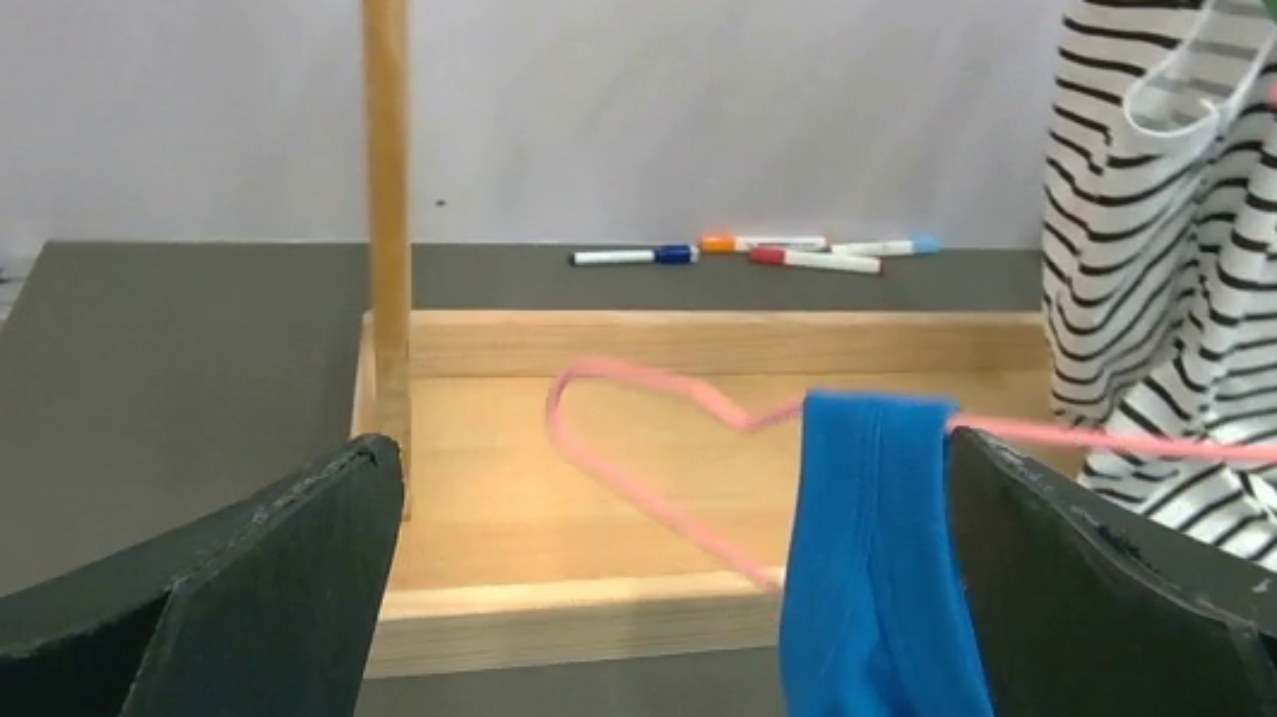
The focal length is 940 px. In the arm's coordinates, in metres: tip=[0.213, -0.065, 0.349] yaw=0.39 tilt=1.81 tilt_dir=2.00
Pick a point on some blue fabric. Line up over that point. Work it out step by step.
Blue fabric: pixel (881, 643)
Going straight down, the gripper lands: below the picture
Error right in the picture: about 0.080 m
Error up in the picture: about 0.059 m
Picture right, in the arm's axes = (cos(yaw), sin(yaw)) = (cos(0.39), sin(0.39)) = (0.925, 0.380)
Picture up, in the arm's axes = (-sin(yaw), cos(yaw)) = (-0.380, 0.925)
Move = error right * picture right + error up * picture up = 0.080 * (0.925, 0.380) + 0.059 * (-0.380, 0.925) = (0.052, 0.085) m
Goal = tip + move = (0.213, -0.065) + (0.052, 0.085) = (0.265, 0.020) m
Distance to move = sqrt(0.052^2 + 0.085^2) = 0.100 m
Lined up to begin with (within 0.02 m)? 0.100 >= 0.02, so no
